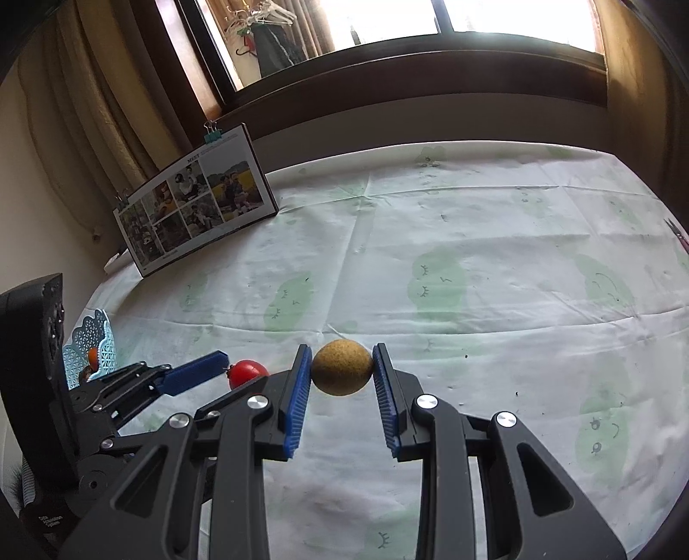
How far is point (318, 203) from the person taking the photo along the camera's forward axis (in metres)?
0.330

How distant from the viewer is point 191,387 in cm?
15.5

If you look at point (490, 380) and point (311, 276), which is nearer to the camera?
point (490, 380)

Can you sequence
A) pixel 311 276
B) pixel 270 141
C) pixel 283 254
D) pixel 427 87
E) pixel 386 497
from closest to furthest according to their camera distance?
pixel 386 497 < pixel 311 276 < pixel 283 254 < pixel 427 87 < pixel 270 141

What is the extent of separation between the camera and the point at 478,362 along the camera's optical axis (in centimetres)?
14.0

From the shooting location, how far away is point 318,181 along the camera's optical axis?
379mm

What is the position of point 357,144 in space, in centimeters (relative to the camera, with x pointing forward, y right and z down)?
(60.6, 3.8, -35.7)

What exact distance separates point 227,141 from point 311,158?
0.392 m

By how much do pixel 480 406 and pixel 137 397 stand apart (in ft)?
0.679

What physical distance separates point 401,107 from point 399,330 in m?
0.576

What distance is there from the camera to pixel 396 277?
208 mm

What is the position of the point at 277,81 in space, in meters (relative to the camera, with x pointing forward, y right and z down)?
(0.603, -0.195, -0.609)

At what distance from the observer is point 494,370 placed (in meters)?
0.132

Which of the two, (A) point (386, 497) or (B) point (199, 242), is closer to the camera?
(A) point (386, 497)

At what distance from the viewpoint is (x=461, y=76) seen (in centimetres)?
42.1

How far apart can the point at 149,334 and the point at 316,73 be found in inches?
29.36

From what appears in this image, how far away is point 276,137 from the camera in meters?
0.634

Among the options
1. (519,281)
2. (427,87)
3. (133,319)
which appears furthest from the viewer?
(427,87)

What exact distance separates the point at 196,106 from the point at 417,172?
72.7cm

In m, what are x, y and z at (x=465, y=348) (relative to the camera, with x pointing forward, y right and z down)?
(0.149, 0.076, 0.040)

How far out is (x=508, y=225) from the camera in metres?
0.207

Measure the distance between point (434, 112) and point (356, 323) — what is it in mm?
575

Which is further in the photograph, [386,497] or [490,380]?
[490,380]
